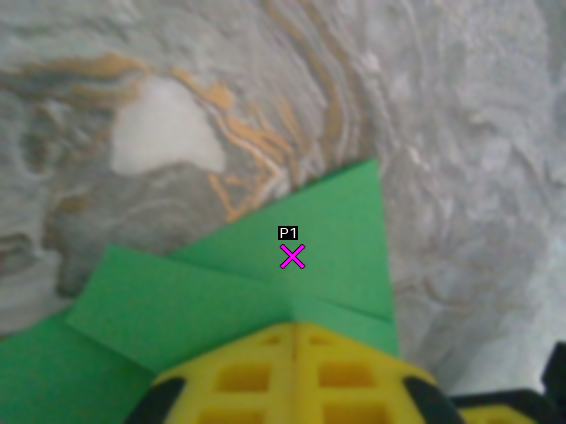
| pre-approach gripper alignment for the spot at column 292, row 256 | 0.0 in left, 1.0 in up |
